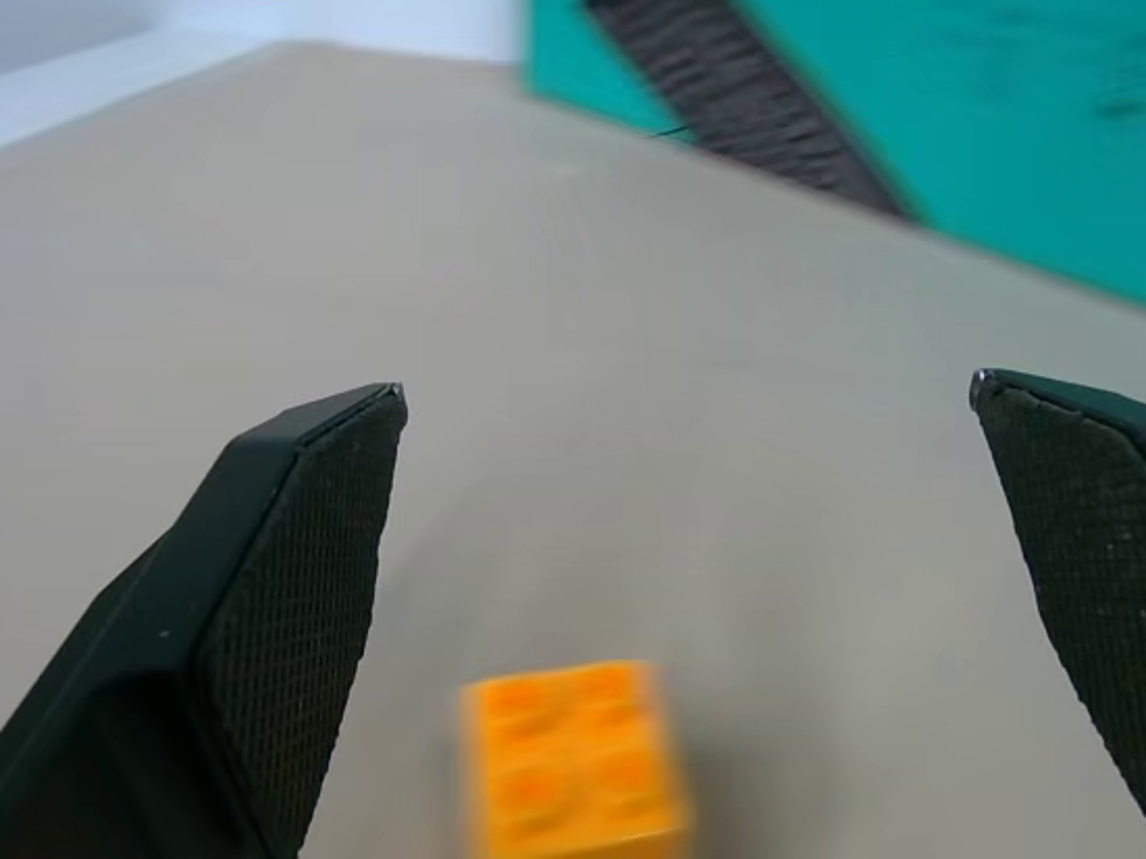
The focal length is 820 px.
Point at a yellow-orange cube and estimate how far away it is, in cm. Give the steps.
Pixel: (573, 766)
Edge pixels: (469, 768), (674, 758)
Apparent size = √((674 − 469)² + (768 − 758)²) = 205 px
True size ≈ 3.3 cm
Depth = focal length × true size / apparent size = 820 × 3.3 / 205 = 13.2 cm
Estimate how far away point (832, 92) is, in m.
0.404
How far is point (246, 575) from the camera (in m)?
0.061
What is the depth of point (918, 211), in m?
0.397
